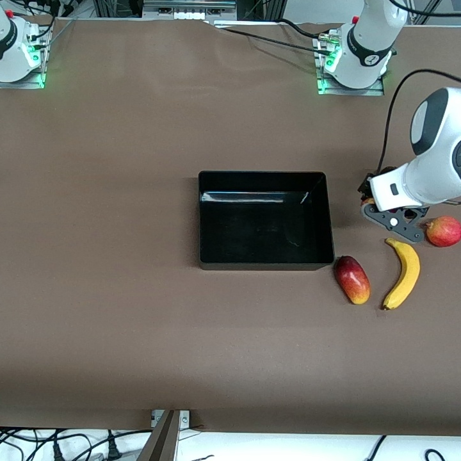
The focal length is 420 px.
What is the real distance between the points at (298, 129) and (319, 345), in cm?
60.4
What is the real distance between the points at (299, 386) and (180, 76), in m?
0.920
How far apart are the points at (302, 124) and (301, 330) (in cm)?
58.9
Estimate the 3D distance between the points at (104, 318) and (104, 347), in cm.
6.9
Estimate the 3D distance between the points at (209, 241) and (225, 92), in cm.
47.1
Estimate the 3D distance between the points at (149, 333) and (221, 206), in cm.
38.5
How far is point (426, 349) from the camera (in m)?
1.015
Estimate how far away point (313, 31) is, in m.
1.295
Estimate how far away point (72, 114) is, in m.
1.230
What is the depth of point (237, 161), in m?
1.182
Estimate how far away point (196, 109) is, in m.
1.222
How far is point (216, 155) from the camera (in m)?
1.187
